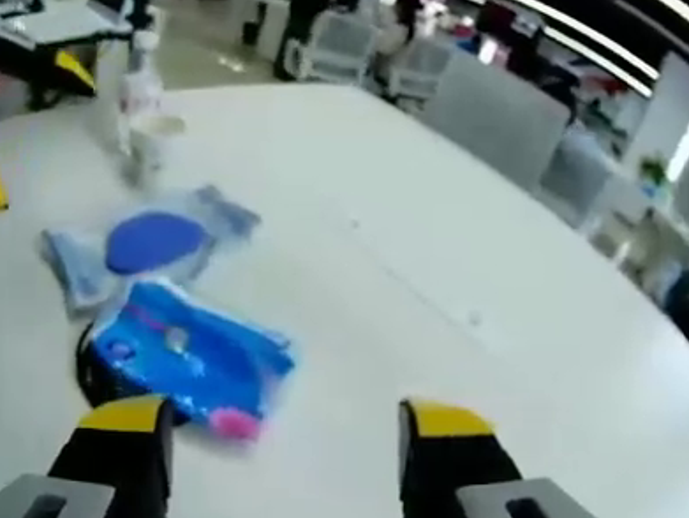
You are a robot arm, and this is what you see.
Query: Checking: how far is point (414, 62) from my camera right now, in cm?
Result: 257.2 cm
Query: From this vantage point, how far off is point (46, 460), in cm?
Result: 16.6 cm
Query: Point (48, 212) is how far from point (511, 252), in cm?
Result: 67.3 cm
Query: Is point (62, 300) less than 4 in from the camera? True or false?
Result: false
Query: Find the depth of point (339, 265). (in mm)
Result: 423 mm
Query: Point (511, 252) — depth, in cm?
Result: 59.2 cm
